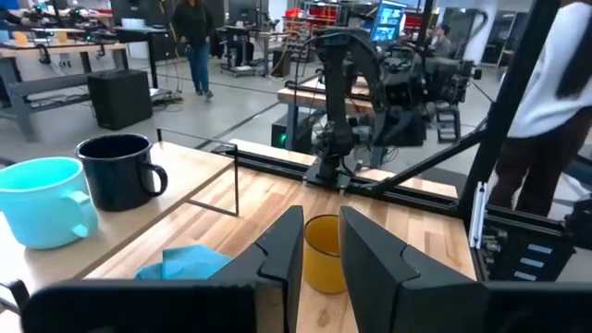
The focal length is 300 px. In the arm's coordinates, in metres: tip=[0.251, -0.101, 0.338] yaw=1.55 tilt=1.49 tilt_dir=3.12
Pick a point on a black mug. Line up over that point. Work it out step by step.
Black mug: at (117, 171)
Where the gripper would land: below the picture
Gap right in the picture ≈ -0.251 m
Gap up in the picture ≈ 0.280 m
Picture right, in the arm's axes = (cos(yaw), sin(yaw)) = (cos(1.55), sin(1.55)) = (0.021, 1.000)
Picture up, in the arm's axes = (-sin(yaw), cos(yaw)) = (-1.000, 0.021)
Move = gap right × picture right + gap up × picture up = -0.251 × (0.021, 1.000) + 0.280 × (-1.000, 0.021) = (-0.285, -0.245) m
Target = tip + move = (0.251, -0.101) + (-0.285, -0.245) = (-0.034, -0.346) m
Distance to move = √((-0.285)² + (-0.245)²) = 0.376 m
Already lined up (within 0.02 m)? 0.376 ≥ 0.02, so no
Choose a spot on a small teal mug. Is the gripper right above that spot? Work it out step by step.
Small teal mug: at (42, 201)
Where the gripper would land: below the picture
Gap right in the picture ≈ -0.284 m
Gap up in the picture ≈ 0.188 m
Picture right, in the arm's axes = (cos(yaw), sin(yaw)) = (cos(1.55), sin(1.55)) = (0.021, 1.000)
Picture up, in the arm's axes = (-sin(yaw), cos(yaw)) = (-1.000, 0.021)
Move = gap right × picture right + gap up × picture up = -0.284 × (0.021, 1.000) + 0.188 × (-1.000, 0.021) = (-0.194, -0.280) m
Target = tip + move = (0.251, -0.101) + (-0.194, -0.280) = (0.057, -0.381) m
Distance to move = √((-0.194)² + (-0.280)²) = 0.341 m
Lined up (within 0.02 m)? 0.341 ≥ 0.02, so no
